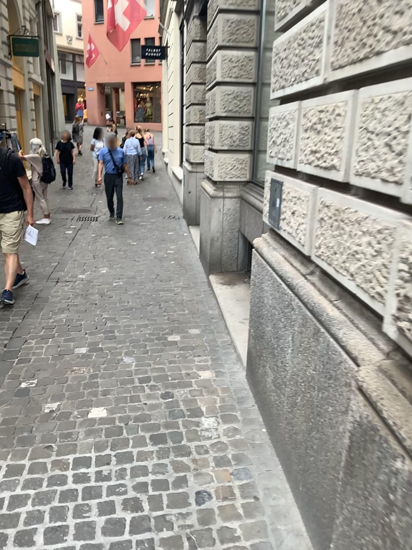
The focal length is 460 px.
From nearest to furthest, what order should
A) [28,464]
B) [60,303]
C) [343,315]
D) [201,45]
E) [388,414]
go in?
[388,414]
[343,315]
[28,464]
[60,303]
[201,45]

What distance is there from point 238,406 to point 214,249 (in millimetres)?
2556

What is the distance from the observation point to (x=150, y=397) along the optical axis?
2652mm

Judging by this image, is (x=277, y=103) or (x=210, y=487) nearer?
(x=210, y=487)

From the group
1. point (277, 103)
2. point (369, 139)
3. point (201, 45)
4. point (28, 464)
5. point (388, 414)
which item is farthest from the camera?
point (201, 45)

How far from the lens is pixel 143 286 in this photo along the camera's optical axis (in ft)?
15.1

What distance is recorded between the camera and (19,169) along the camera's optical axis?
438 cm

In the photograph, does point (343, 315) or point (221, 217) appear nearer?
point (343, 315)

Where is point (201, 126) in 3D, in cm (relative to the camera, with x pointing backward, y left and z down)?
(-493, 4, -153)

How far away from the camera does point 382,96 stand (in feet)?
3.90

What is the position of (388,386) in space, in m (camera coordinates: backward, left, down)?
(-1.06, -0.43, 0.27)

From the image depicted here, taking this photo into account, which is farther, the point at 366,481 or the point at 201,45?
the point at 201,45

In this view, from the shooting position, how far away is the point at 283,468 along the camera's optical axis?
6.68 ft

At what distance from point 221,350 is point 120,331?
84 centimetres

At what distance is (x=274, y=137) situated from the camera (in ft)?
7.55

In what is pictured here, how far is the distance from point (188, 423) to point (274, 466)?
527mm

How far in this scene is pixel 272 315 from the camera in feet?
7.27

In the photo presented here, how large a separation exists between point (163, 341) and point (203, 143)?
2.39m

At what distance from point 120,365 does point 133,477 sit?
42.6 inches

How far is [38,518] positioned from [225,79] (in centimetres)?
415

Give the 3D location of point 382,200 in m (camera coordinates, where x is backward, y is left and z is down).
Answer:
(-1.25, -0.49, -0.19)

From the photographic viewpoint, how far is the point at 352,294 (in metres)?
1.53

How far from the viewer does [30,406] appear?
8.36ft
